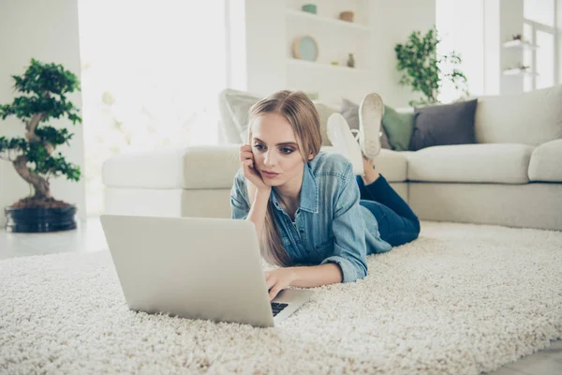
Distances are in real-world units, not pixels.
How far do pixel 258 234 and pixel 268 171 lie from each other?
0.24 meters

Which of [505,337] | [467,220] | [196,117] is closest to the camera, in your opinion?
[505,337]

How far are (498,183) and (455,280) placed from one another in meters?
1.68

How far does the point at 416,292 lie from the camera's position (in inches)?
51.6

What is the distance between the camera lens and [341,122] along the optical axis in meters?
2.21

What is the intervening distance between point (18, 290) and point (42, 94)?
217 centimetres

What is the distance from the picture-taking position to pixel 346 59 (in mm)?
5738

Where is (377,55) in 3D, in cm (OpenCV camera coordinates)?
(116, -159, 579)

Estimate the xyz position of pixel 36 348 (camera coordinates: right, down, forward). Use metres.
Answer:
(-0.48, 0.32, 0.94)

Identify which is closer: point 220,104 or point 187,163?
point 187,163

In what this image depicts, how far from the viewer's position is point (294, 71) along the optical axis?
518cm

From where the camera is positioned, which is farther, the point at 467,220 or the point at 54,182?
the point at 54,182

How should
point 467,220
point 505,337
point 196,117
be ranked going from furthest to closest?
point 196,117 > point 467,220 > point 505,337

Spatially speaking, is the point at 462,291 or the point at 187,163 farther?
the point at 187,163

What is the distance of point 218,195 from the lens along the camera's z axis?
254cm

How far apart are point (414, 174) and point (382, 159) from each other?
0.29m

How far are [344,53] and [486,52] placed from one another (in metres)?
2.67

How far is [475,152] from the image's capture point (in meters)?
2.97

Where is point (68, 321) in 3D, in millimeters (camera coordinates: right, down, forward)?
(-491, 309, 1108)

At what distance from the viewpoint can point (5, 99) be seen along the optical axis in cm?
347

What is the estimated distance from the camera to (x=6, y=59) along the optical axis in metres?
3.47

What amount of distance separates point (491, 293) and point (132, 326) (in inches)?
36.2

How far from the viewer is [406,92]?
620 cm
